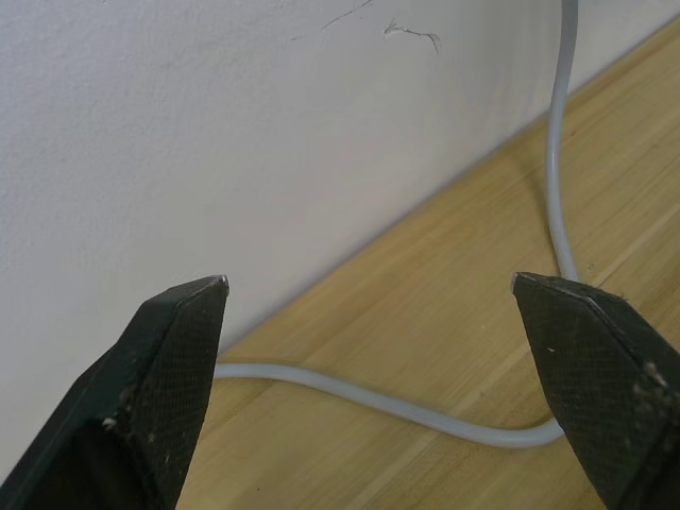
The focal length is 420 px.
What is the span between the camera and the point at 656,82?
32.6cm

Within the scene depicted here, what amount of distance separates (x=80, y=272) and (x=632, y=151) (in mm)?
347

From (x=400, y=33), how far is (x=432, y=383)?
0.184 m

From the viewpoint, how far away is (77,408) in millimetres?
58

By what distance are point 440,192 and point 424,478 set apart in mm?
184

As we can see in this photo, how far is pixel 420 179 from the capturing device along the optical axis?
1.004 feet

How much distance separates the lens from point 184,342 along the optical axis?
0.247ft

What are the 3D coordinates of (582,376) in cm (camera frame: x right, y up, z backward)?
(4.4, -2.2, -7.5)

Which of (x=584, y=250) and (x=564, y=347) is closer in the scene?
(x=564, y=347)

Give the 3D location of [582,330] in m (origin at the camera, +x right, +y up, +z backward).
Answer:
(0.044, -0.014, -0.075)

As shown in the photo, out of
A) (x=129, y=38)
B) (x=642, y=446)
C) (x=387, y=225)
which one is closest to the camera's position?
(x=642, y=446)

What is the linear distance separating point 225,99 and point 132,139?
1.68 inches

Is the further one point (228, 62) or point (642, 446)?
point (228, 62)

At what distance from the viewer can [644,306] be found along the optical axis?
226 millimetres

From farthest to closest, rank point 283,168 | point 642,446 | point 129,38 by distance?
point 283,168 > point 129,38 > point 642,446

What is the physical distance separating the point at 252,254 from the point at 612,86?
12.24 inches

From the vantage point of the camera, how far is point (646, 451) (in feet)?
0.202

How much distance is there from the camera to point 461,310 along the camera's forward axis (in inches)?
9.65

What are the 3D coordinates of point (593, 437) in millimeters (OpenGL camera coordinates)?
(45, -32, -73)

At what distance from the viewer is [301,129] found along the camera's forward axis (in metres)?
0.216

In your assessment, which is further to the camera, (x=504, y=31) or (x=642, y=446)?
(x=504, y=31)

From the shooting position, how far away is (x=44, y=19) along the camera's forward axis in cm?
13.4

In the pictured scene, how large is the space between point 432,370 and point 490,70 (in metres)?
0.199
